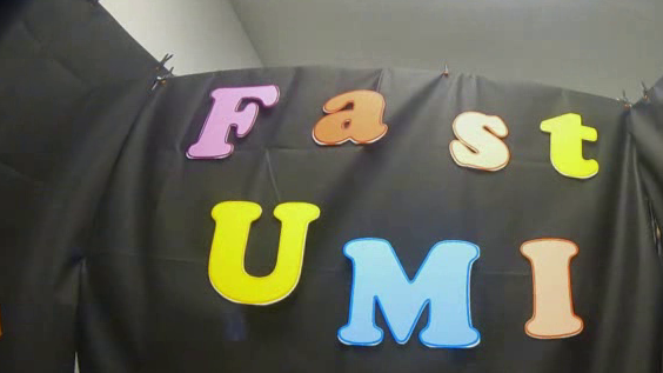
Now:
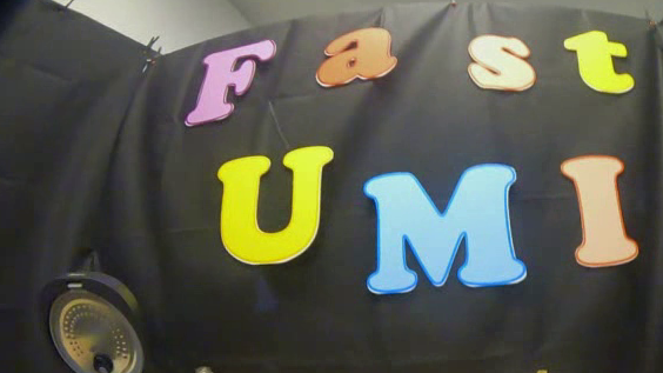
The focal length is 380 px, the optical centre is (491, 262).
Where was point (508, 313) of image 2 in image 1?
[460, 372]
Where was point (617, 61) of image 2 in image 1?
[587, 146]
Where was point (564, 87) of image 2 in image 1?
[534, 169]
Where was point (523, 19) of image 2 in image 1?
[507, 97]
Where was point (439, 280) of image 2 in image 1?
[402, 339]
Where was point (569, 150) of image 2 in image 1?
[531, 230]
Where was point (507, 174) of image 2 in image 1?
[472, 251]
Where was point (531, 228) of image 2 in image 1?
[489, 301]
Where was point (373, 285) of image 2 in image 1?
[343, 336]
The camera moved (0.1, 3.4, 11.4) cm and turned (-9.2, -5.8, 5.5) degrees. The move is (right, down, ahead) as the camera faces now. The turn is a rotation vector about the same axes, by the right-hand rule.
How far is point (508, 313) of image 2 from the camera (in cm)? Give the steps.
In image 1: (460, 372)
Lens distortion: too large to triangulate
Depth ≈ 83.6 cm
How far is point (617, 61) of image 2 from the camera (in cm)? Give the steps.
In image 1: (587, 146)
Lens distortion: too large to triangulate
Depth ≈ 96.2 cm
